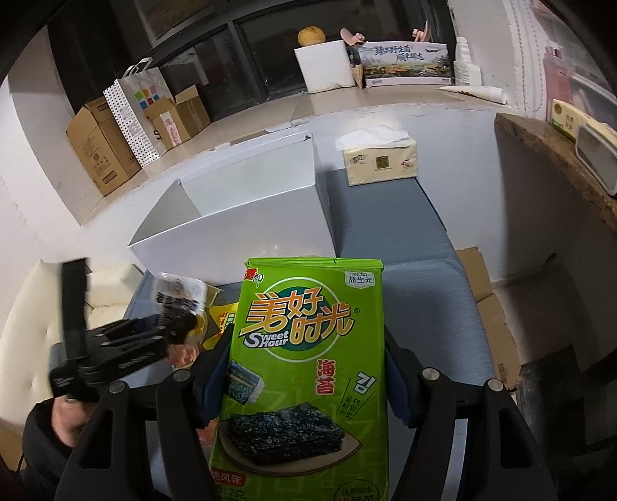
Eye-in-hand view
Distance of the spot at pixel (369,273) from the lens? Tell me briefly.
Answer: Roughly 109 millimetres from the viewpoint.
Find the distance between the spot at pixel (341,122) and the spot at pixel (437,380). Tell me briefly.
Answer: Around 466 millimetres.
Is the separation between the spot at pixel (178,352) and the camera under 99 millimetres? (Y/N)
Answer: N
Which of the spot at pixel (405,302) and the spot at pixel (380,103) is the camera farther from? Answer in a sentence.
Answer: The spot at pixel (380,103) lies farther out.
